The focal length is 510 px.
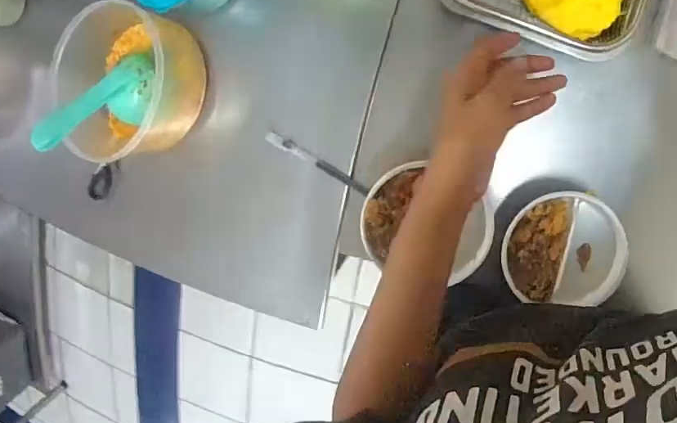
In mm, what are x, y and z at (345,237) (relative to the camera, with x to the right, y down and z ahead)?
(7, 29, 584)

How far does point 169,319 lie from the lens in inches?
64.95

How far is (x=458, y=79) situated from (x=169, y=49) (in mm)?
341

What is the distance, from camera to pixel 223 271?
2.074 ft

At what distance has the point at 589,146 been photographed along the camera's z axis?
1.705 ft

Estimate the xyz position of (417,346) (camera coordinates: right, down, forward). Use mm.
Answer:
(57, 104, 377)

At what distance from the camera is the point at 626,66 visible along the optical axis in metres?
0.493

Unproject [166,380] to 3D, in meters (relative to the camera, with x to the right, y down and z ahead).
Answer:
(-0.672, 0.612, 1.725)

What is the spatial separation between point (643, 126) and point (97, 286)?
176.5cm

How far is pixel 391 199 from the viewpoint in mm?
487

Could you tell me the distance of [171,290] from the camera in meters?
1.628

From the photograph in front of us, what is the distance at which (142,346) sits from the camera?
5.626ft

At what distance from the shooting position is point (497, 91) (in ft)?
1.128

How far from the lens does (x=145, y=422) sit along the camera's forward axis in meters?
1.830

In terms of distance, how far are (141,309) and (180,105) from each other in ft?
4.378
